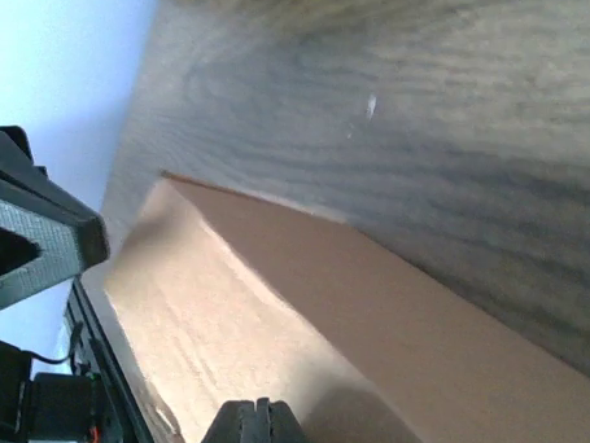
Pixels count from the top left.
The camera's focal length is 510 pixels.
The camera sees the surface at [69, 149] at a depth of 693 mm.
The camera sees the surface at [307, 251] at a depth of 165 mm.
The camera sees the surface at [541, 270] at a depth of 162 mm.
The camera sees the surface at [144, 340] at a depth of 153 mm.
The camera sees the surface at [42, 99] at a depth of 663 mm.
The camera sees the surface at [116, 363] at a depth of 483 mm.
